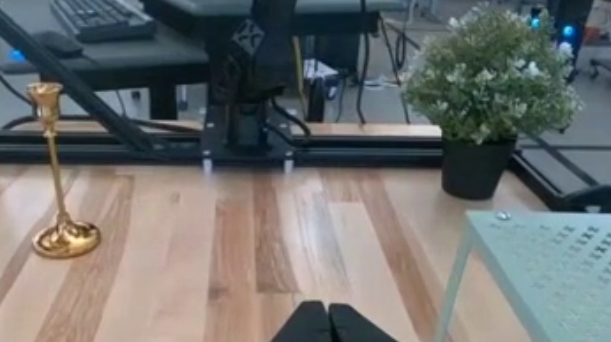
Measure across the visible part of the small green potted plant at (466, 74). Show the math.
True span ~ 14.1 cm
Edges: (432, 37), (521, 132)
Apparent span = sqrt((521 - 432)**2 + (132 - 37)**2) = 130 px
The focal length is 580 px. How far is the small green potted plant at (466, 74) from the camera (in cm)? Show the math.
Depth = focal length * true span / apparent span = 580 * 14.1 / 130 = 62.9 cm
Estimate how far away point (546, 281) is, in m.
0.300
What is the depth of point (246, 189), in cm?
69.1
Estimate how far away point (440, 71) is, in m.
0.610
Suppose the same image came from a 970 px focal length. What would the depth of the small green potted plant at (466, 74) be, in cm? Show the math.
Depth = focal length * true span / apparent span = 970 * 14.1 / 130 = 105.2 cm
